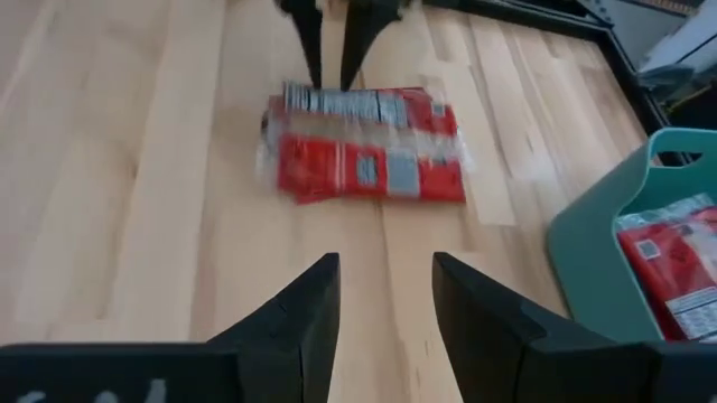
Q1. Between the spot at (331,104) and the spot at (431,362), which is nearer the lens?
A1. spot at (431,362)

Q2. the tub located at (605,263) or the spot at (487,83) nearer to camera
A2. tub located at (605,263)

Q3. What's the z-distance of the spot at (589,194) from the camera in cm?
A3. 29.1

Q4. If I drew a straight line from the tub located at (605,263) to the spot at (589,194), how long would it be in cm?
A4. 5.9

